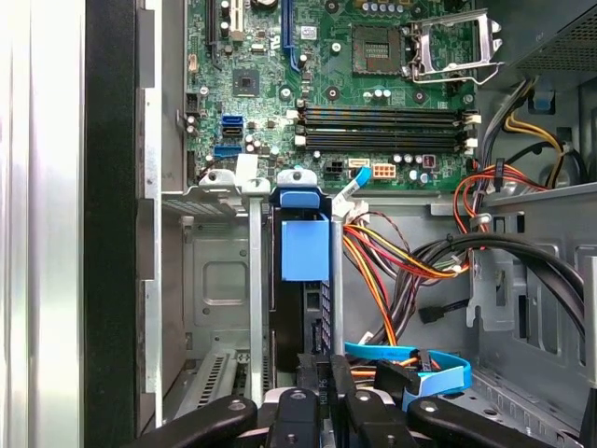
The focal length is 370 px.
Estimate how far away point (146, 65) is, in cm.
14.6
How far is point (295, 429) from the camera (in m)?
0.090
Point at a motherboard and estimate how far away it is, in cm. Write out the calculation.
Location: (297, 83)
Endpoints: (186, 95), (474, 95)
Apparent span = 474 - 186 = 288 px
Physical span ≈ 24.3 cm
Depth = focal length · physical span / apparent span = 370 · 24.3 / 288 = 31.2 cm
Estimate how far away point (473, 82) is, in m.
0.313
